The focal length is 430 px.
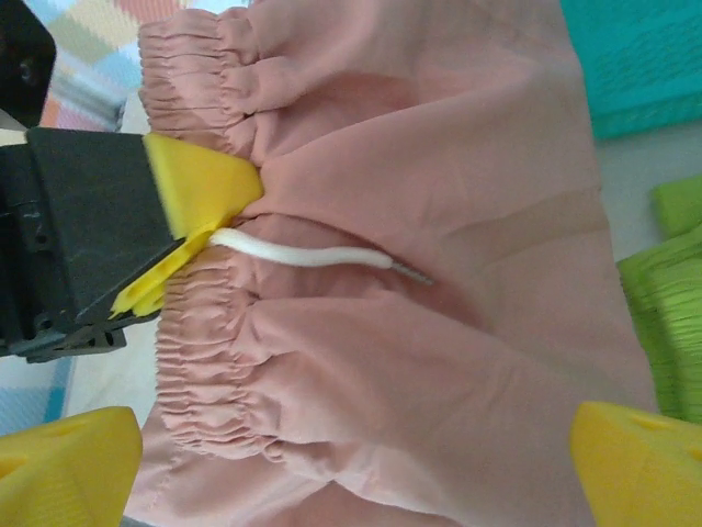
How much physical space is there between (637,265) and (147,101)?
32.1cm

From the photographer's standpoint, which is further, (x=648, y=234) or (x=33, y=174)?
(x=648, y=234)

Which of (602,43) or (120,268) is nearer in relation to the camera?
(120,268)

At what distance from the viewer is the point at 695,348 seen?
26.9cm

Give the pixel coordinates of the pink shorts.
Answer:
(439,362)

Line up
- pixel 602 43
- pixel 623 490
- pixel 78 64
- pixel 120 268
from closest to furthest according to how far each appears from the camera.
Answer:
pixel 623 490
pixel 120 268
pixel 602 43
pixel 78 64

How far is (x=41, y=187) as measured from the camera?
0.411ft

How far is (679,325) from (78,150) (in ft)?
1.094

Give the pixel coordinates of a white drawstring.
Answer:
(318, 257)

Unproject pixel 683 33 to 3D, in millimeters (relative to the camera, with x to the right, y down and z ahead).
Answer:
(274, -187, 347)

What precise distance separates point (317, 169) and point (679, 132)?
33.9 centimetres

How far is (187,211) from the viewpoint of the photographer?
12.9 cm

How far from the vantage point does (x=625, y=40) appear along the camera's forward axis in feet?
1.209

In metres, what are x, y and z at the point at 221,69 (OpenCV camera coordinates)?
(-0.041, -0.065, 0.142)

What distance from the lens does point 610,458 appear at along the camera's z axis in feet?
0.262

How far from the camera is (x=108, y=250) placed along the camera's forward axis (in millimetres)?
123

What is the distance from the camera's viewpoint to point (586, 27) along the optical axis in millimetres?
388

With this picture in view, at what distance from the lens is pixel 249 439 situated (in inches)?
5.23

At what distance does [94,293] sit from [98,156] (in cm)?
4.1
